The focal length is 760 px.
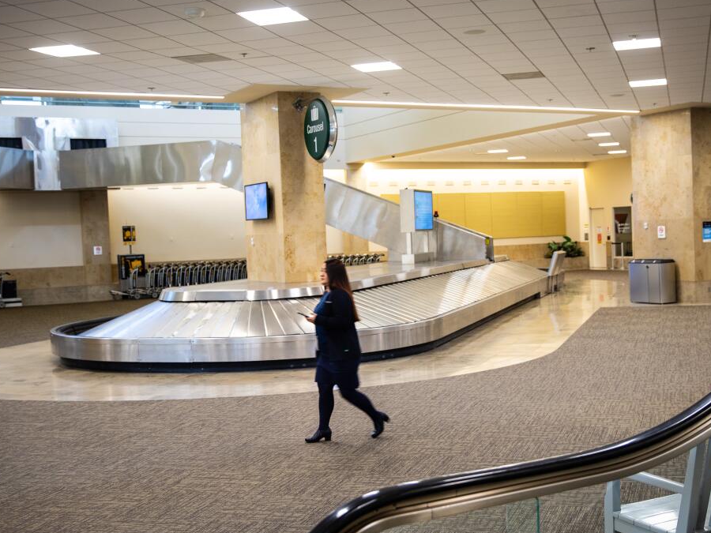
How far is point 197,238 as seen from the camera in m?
24.5

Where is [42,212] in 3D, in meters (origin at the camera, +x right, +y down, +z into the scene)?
(-9.18, -1.57, 22.43)

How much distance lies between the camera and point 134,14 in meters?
8.29

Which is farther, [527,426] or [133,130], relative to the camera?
[133,130]

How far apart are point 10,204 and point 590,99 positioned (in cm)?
1639

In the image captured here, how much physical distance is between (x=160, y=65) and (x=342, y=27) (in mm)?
3231

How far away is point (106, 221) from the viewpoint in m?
22.9

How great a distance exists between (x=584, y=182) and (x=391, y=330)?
22169 millimetres

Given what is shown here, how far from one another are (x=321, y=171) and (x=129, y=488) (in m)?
9.09

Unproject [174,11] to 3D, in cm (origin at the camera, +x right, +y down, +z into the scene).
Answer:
(-194, -274, 824)

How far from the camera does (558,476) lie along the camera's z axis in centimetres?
215

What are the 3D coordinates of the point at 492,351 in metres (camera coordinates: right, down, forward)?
(1.89, 1.18, 10.35)

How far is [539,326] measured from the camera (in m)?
13.0

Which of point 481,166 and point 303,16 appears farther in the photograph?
point 481,166

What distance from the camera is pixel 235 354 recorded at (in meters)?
9.54

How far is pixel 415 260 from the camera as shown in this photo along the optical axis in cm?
1748

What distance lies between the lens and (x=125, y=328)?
34.0ft

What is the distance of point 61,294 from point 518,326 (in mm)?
14930

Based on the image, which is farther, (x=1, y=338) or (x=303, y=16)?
(x=1, y=338)

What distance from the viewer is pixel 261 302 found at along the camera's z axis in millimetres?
10684

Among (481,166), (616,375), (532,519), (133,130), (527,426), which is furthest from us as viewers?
(481,166)

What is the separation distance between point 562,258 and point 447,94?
28.0 ft

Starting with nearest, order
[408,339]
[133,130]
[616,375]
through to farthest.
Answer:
[616,375]
[408,339]
[133,130]
